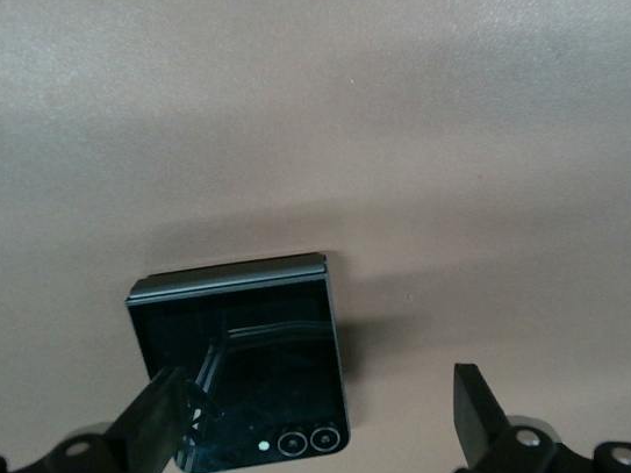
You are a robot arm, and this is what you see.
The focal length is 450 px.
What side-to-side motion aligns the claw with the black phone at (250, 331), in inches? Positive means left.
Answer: 1.0
